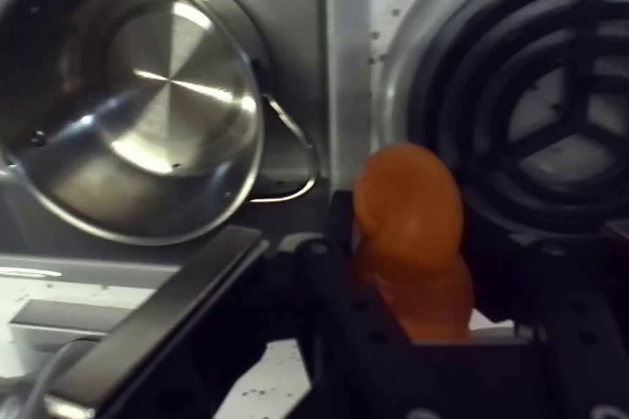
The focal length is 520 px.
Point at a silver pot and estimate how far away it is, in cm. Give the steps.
Pixel: (122, 62)
Edges: (34, 193), (247, 17)
Span in the image = sqrt((247 - 34)^2 + (193 - 17)^2) = 276 px
Actual span ≈ 13.4 cm
Distance = focal length * actual span / span in the image = 520 * 13.4 / 276 = 25.2 cm
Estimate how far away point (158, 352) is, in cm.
8.8
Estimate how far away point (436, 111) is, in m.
0.19
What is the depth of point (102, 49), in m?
0.27
